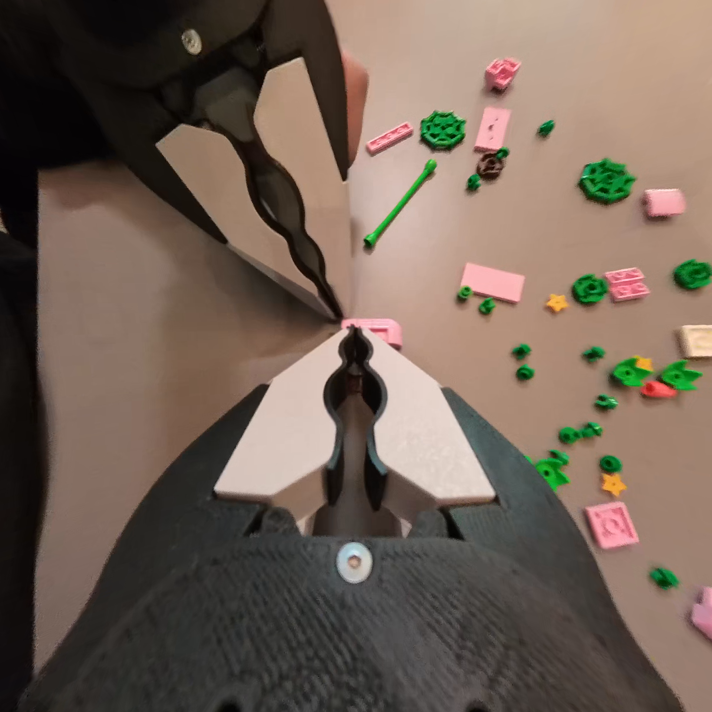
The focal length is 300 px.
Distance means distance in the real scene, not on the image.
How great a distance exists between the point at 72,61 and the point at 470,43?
0.244 metres

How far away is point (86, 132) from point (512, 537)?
0.309 meters

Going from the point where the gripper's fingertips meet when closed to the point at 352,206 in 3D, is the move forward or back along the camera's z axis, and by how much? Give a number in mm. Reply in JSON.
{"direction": "forward", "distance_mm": 35}

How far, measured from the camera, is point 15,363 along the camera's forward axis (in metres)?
0.166

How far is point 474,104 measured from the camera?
0.200 meters

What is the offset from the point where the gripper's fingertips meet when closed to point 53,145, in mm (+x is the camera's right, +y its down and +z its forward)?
(-201, -125, 45)

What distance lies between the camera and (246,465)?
0.229 ft

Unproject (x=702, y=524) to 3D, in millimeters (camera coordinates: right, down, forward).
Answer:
(156, 76, 135)

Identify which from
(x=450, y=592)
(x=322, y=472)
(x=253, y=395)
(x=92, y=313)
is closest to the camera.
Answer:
(x=450, y=592)

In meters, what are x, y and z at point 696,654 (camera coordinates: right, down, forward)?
(0.141, 0.124, 0.124)

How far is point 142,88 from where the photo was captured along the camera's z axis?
0.333 ft

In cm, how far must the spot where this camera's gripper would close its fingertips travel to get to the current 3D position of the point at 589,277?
13.1

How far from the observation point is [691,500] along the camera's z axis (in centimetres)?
13.7

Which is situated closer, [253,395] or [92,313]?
[253,395]

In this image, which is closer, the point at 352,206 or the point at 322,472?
the point at 322,472

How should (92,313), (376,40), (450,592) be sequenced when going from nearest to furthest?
(450,592), (92,313), (376,40)

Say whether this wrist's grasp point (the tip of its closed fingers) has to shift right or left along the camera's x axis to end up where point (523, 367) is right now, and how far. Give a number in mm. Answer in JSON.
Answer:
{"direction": "right", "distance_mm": 85}

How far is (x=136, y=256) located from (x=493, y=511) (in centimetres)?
22.9

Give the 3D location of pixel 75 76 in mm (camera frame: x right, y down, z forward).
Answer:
(-95, -94, 101)

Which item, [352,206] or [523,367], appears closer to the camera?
[523,367]

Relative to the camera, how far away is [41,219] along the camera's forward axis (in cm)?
19.9

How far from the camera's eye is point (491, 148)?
0.188m

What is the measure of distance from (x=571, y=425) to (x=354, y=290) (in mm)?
133

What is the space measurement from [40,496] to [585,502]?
0.272 meters

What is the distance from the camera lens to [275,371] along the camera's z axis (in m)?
0.165

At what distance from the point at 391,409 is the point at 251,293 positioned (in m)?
0.128

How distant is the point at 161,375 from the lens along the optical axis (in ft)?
0.551
